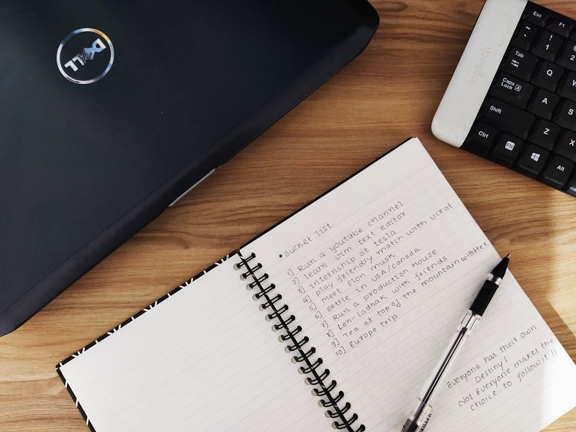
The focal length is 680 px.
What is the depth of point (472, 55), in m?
0.453
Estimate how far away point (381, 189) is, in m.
0.449
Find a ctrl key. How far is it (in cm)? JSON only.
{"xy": [480, 139], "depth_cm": 44.5}
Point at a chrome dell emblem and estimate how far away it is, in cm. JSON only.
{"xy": [85, 56], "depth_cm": 41.8}
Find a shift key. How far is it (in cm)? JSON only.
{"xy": [506, 117], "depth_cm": 44.4}
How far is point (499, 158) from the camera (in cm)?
44.6
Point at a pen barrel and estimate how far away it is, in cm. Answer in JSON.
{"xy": [445, 364], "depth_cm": 42.1}
